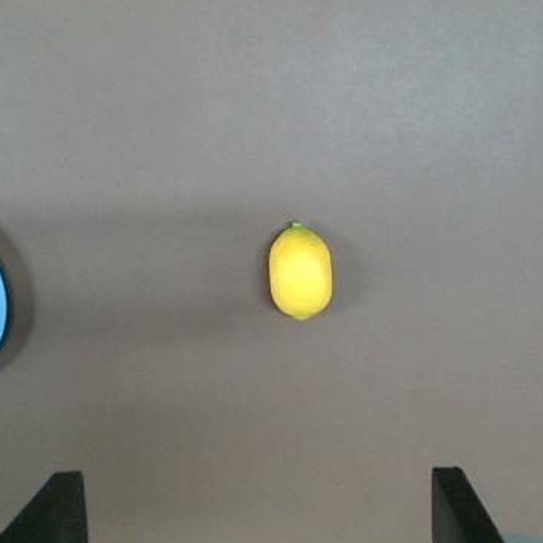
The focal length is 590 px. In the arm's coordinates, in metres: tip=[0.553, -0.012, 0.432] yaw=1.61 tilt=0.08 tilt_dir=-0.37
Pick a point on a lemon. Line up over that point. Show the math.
Lemon: at (300, 263)
Going straight down, the gripper lands at: (295, 248)
Gap right in the picture ≈ 0.004 m
Gap up in the picture ≈ -0.013 m
Picture right, in the arm's axes = (cos(yaw), sin(yaw)) = (cos(1.61), sin(1.61)) = (-0.039, 0.999)
Picture up, in the arm's axes = (-sin(yaw), cos(yaw)) = (-0.999, -0.039)
Move = gap right × picture right + gap up × picture up = 0.004 × (-0.039, 0.999) + (-0.013) × (-0.999, -0.039) = (0.013, 0.005) m
New position = tip + move = (0.553, -0.012) + (0.013, 0.005) = (0.566, -0.007) m
Distance to move = √(0.013² + 0.005²) = 0.014 m
Lined up before moving (within 0.02 m)? 0.014 < 0.02, so yes
